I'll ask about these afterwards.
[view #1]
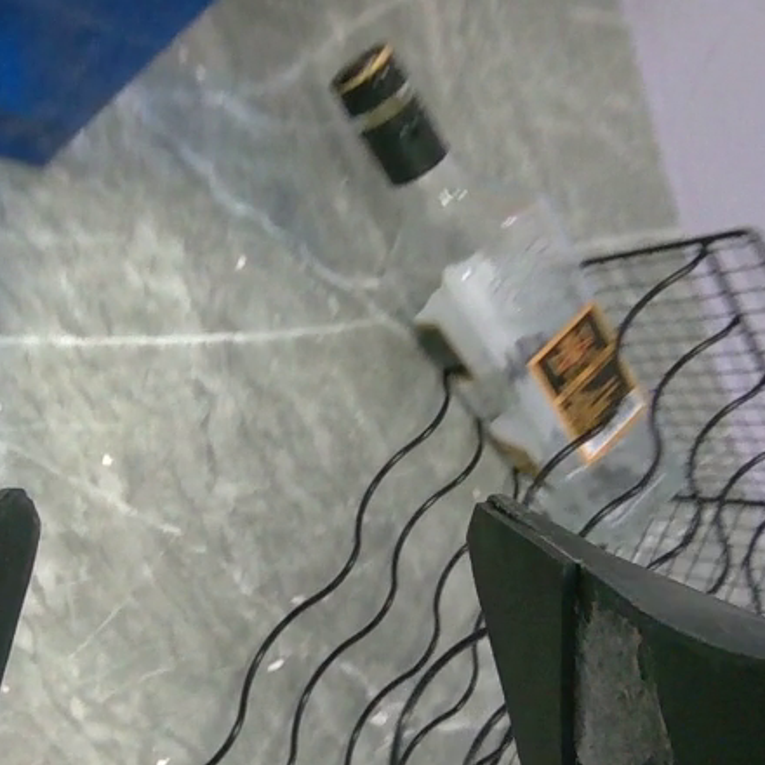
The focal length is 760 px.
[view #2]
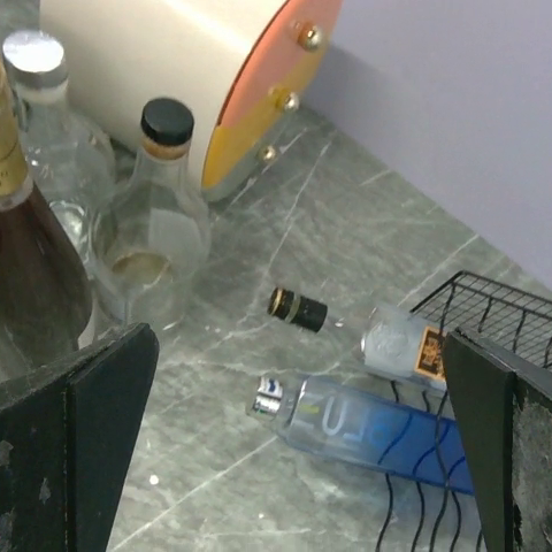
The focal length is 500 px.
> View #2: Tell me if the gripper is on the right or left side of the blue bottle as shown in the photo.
Left
